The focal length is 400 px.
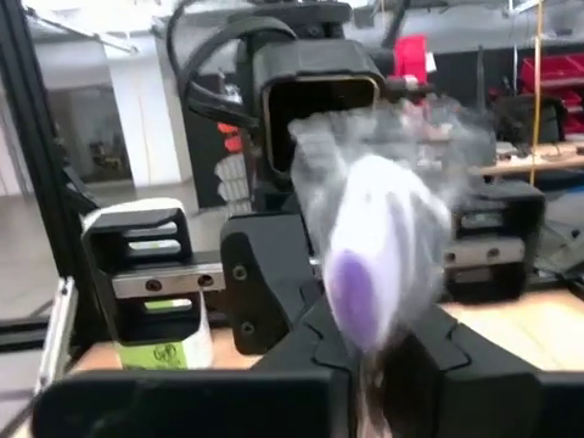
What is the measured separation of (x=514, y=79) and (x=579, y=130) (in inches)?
65.86

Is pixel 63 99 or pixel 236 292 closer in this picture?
pixel 236 292

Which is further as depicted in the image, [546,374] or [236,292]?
[236,292]

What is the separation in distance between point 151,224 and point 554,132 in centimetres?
315.2

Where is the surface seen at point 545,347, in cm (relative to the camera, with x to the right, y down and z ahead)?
(30.4, 15.4, 44.3)

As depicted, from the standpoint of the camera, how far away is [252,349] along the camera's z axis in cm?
15.7

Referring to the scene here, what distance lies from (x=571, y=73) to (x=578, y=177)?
2.14 meters

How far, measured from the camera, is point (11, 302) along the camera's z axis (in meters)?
2.78

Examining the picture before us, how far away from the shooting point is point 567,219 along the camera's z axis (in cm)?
287.1

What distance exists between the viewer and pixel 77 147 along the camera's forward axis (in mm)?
4767

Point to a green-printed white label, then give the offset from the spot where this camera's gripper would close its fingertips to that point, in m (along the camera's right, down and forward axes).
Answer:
[164, 354], offset (-0.160, 0.132, 0.341)

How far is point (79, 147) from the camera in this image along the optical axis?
187.86 inches

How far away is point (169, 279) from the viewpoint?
159 mm

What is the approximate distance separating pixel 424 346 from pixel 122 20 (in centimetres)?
542.1

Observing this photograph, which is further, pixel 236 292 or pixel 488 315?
pixel 488 315

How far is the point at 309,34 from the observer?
7.86 inches

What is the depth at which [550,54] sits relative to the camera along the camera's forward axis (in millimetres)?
4225

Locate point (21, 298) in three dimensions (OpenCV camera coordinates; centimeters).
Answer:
(-181.8, 53.9, 280.5)
